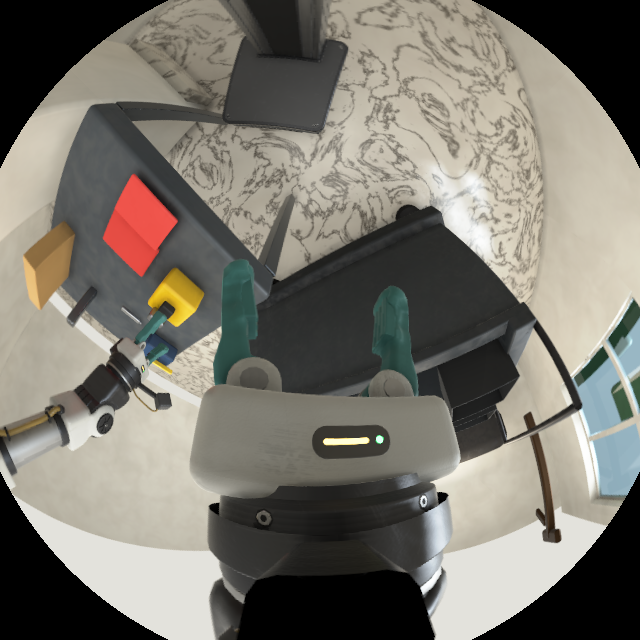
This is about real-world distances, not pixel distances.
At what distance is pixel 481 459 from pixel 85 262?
401.3cm

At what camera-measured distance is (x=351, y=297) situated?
916 mm

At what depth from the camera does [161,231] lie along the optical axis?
0.893 ft

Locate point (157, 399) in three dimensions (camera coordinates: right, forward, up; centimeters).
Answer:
(-25.3, 24.8, -12.4)

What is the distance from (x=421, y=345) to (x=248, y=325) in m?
0.627

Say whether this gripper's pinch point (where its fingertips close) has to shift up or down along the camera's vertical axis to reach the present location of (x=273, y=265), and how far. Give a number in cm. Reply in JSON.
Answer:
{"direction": "up", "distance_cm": 11.1}

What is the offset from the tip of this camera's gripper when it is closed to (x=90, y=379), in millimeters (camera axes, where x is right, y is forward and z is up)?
(-326, 45, -104)

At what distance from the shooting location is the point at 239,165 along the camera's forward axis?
32.55 inches

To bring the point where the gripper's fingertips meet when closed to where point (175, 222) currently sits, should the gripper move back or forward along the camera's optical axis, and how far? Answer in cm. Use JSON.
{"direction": "forward", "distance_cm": 14.5}

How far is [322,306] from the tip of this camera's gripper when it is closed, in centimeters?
86.8

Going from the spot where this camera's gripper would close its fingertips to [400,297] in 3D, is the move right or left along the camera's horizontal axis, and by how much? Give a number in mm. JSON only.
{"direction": "right", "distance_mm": 46}

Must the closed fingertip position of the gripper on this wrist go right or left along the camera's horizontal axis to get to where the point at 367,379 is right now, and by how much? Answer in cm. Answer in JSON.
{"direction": "right", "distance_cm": 14.6}

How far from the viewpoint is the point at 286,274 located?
1.343 meters

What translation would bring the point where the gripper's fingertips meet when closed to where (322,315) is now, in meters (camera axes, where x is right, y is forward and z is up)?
(0.012, 0.828, 0.001)

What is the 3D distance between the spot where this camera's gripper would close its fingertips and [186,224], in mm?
320

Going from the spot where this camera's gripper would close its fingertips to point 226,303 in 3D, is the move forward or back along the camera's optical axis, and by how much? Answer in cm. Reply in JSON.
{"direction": "back", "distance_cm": 3.4}

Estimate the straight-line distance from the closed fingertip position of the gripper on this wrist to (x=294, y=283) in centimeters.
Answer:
106.4

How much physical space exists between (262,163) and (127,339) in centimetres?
100.5

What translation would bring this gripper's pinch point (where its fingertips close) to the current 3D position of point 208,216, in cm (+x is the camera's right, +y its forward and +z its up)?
(-20.6, 20.6, 17.3)

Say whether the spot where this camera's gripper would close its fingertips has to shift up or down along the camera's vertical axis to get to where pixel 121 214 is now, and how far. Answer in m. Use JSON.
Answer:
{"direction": "up", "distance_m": 0.170}
